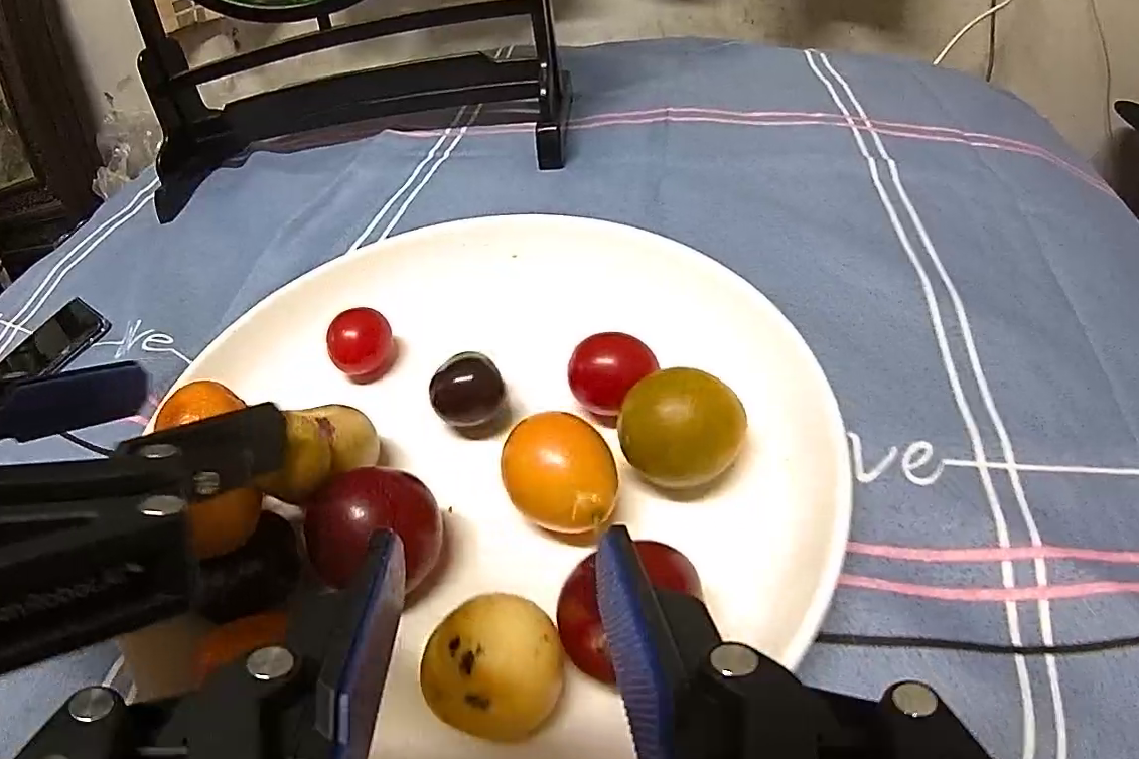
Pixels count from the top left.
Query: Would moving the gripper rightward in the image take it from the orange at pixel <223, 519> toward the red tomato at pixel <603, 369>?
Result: yes
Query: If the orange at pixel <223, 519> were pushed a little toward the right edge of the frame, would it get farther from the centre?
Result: no
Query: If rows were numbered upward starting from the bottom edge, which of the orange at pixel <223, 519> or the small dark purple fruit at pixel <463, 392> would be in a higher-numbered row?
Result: the small dark purple fruit
